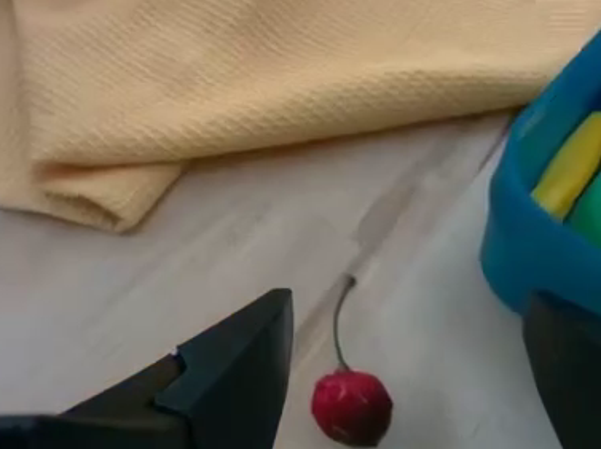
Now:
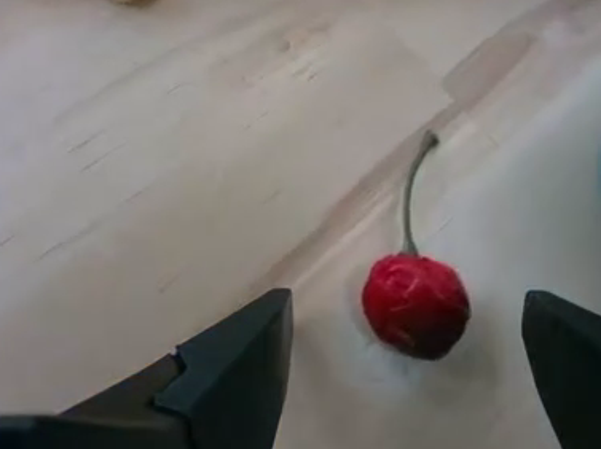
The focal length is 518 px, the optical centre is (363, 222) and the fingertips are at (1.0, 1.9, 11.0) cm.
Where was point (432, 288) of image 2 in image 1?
[356, 395]
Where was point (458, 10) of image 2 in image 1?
[355, 183]
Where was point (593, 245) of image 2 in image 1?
[491, 337]
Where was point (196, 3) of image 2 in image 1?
[170, 224]
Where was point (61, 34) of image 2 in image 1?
[80, 265]
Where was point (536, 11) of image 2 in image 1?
[411, 169]
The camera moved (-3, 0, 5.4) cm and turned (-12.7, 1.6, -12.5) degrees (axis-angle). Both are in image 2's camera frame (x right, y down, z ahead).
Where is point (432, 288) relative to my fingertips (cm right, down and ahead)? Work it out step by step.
Same point in image 1: (356, 395)
Lens distortion: small
Without the rotation = (356, 395) rotated by (12.7, -1.6, 12.5) degrees = (319, 269)
Parallax in x = 319 - 432 = -113 px
Pixels from centre = 319 - 363 = -44 px
Depth = (focal length * move right - pixels from centre * move ahead) / parallax = (518 * (-3) - (-44) * 5.4) / (-113) = (-1554 - (-237.6)) / (-113) = -1316.4 / (-113) = 11.6 cm
Right of the camera = (x - centre x) * depth / focal length = (432 - 363) * 11.6 / 518 = 1.5 cm
Down from the camera = (y - centre y) * depth / focal length = (288 - 222) * 11.6 / 518 = 1.5 cm
From the fingertips = (right, down, depth) - fingertips = (1.5, 1.5, 11.6) - (1.0, 1.9, 11.0) = (0.5, -0.4, 0.6) cm
Between the fingers? maybe
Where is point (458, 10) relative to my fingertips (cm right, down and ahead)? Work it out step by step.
Same point in image 1: (355, 183)
Lens distortion: small
Without the rotation = (355, 183) rotated by (12.7, -1.6, 12.5) degrees = (362, 62)
Parallax in x = 362 - 458 = -96 px
Pixels from centre = 362 - 363 = -1 px
Depth = (focal length * move right - pixels from centre * move ahead) / parallax = (518 * (-3) - (-1) * 5.4) / (-96) = (-1554 - (-5.4)) / (-96) = -1548.6 / (-96) = 16.1 cm
Right of the camera = (x - centre x) * depth / focal length = (458 - 363) * 16.1 / 518 = 3.0 cm
Down from the camera = (y - centre y) * depth / focal length = (10 - 222) * 16.1 / 518 = -6.6 cm
From the fingertips = (right, down, depth) - fingertips = (3.0, -6.6, 16.1) - (1.0, 1.9, 11.0) = (2.0, -8.5, 5.1) cm
Between the fingers? no
